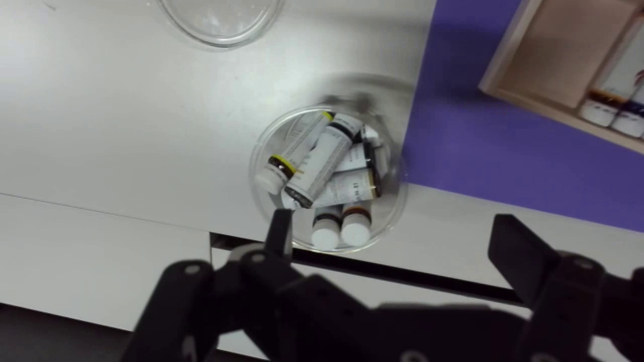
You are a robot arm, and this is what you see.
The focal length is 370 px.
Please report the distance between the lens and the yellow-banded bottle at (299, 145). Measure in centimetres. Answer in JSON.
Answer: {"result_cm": 28.4}
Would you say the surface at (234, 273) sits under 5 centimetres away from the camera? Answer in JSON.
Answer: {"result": false}
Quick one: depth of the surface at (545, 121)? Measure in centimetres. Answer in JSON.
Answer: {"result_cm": 29.8}
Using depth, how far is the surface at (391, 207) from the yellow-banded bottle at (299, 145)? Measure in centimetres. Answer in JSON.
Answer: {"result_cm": 11.9}
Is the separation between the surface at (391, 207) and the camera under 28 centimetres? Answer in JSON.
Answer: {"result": false}
